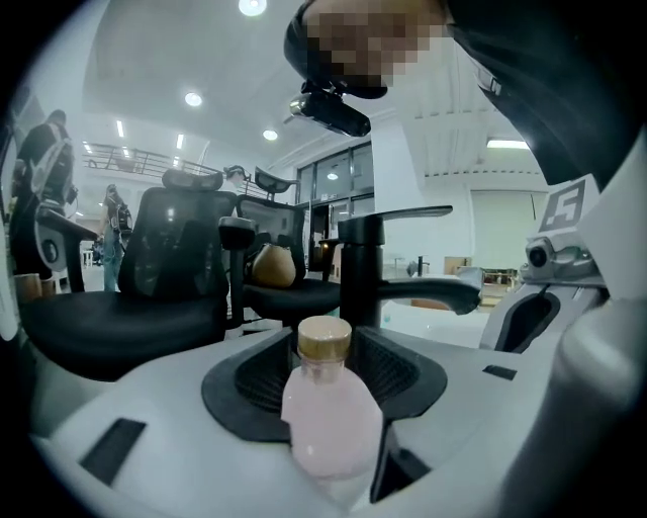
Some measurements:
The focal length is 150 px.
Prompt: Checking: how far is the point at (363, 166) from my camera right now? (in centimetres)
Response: 456.7 centimetres

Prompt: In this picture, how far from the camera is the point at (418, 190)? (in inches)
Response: 131.2 inches

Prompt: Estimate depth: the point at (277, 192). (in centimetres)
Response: 115.3 centimetres

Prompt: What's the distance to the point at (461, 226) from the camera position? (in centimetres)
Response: 279.9 centimetres

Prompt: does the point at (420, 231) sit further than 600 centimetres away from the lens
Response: no

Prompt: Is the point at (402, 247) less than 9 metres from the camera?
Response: yes

